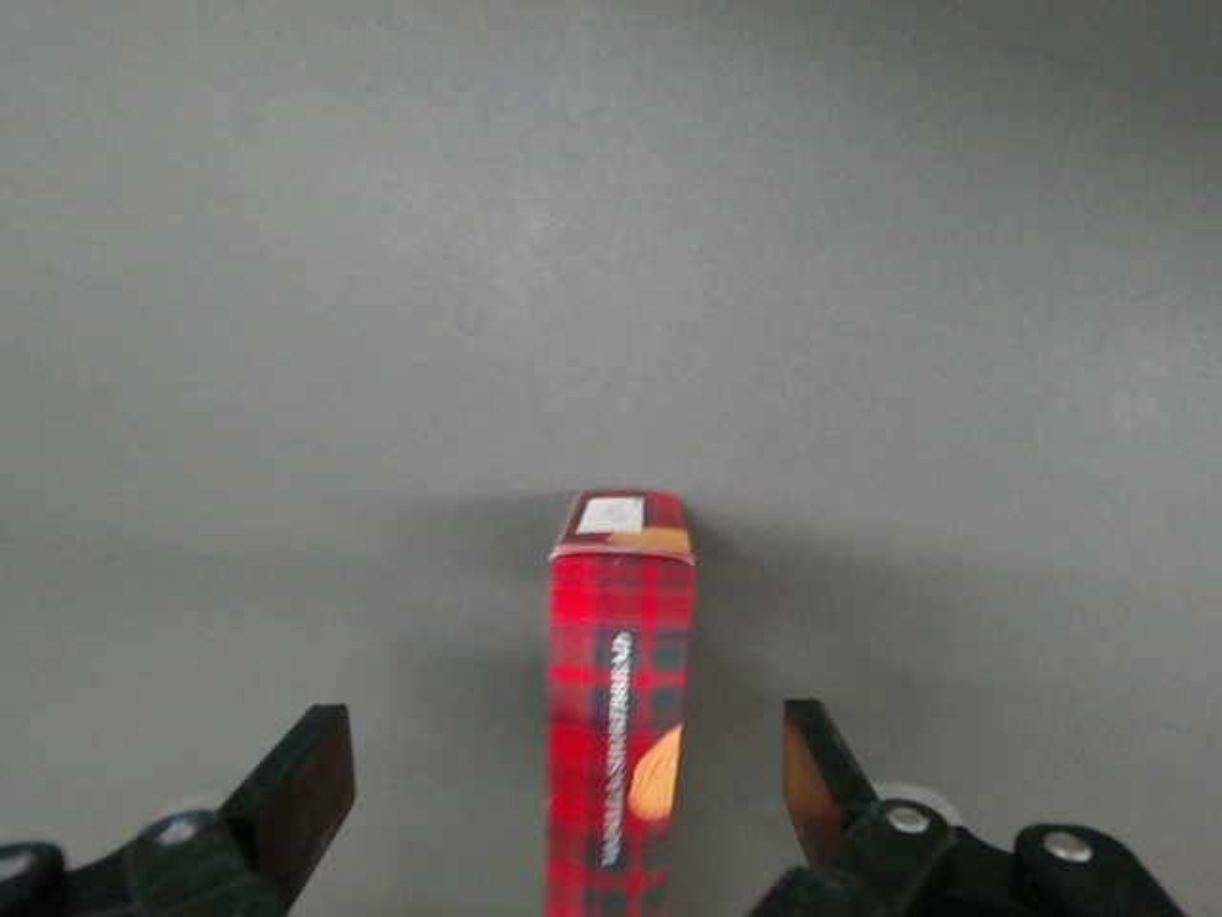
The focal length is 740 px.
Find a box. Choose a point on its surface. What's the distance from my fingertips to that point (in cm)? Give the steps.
Where the fingertips would meet: pixel (561, 705), depth ≈ 16.3 cm
Box: pixel (621, 558), depth ≈ 21.0 cm
Ahead = object depth - fingertip depth = 21.0 - 16.3 = 4.7 cm
Right of the fingertips ≈ 1.4 cm
Down from the fingertips ≈ -2.7 cm
Straight-line distance = sqrt(ahead^2 + right^2 + down^2) = sqrt(4.7^2 + 1.4^2 + (-2.7)^2) = 5.6 cm
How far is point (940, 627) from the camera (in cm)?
31.5
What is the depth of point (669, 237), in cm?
29.4
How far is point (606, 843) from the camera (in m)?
0.216
